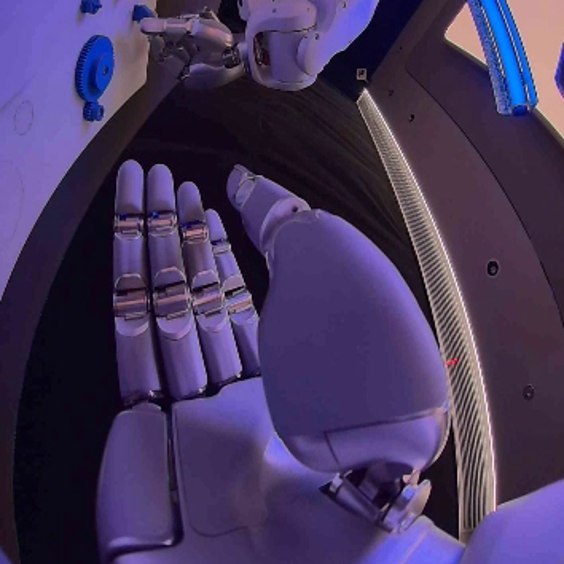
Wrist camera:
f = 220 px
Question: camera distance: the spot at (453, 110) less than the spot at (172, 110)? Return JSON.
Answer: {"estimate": false}

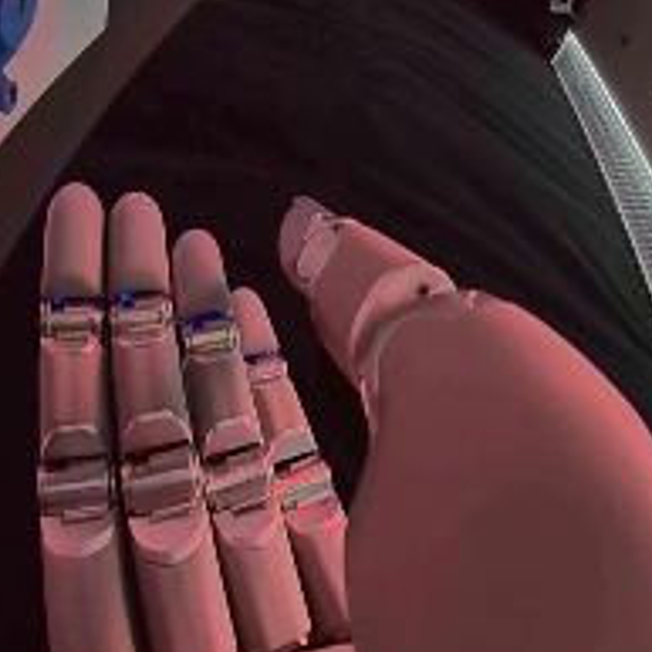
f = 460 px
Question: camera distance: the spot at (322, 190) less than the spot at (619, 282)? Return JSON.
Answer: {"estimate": true}

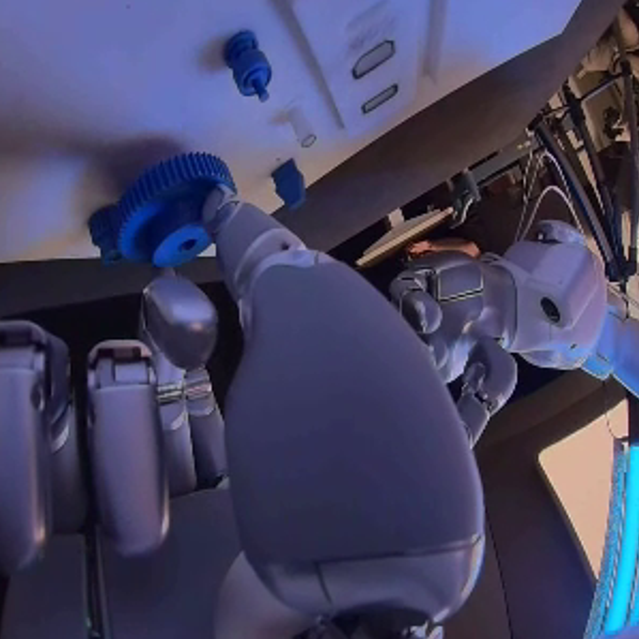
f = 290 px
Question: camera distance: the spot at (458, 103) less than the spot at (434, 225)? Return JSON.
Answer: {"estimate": true}

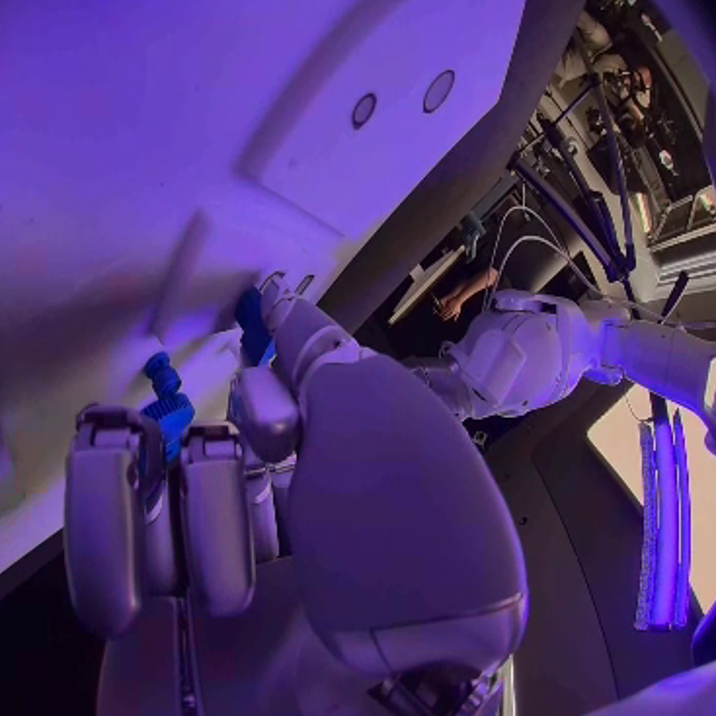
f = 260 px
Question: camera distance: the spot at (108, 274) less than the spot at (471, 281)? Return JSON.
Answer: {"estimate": true}

